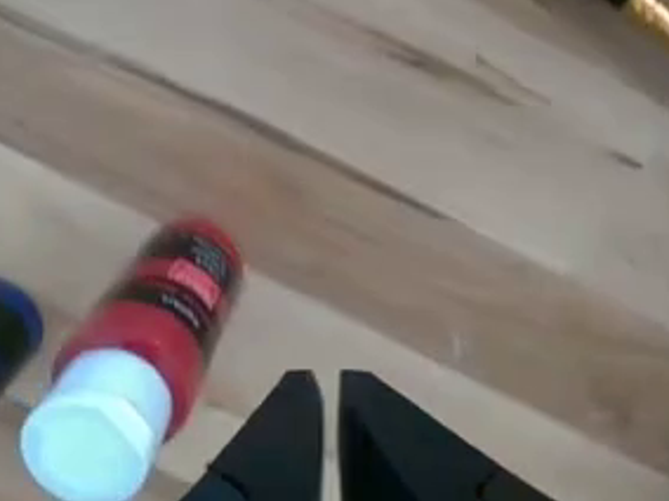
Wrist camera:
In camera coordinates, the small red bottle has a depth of 16.6 cm.
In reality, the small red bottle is 3.1 cm wide.
